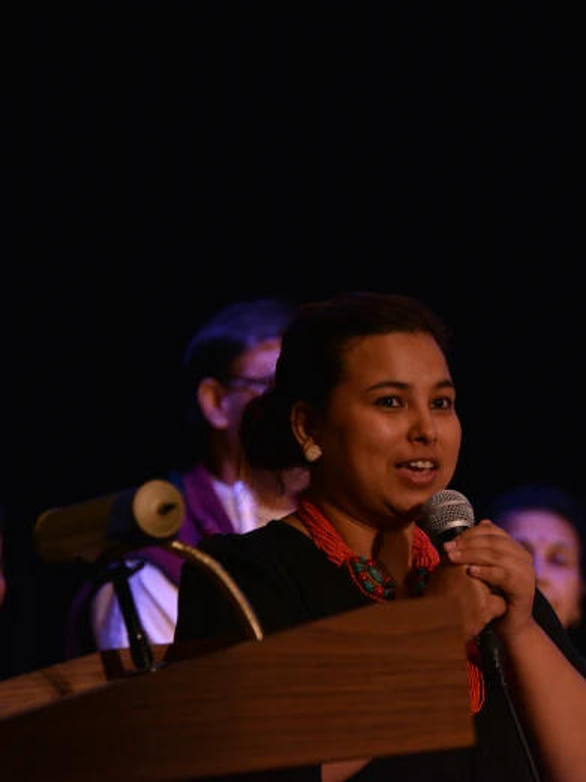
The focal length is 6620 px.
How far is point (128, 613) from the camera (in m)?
6.00
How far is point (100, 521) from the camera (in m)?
5.42
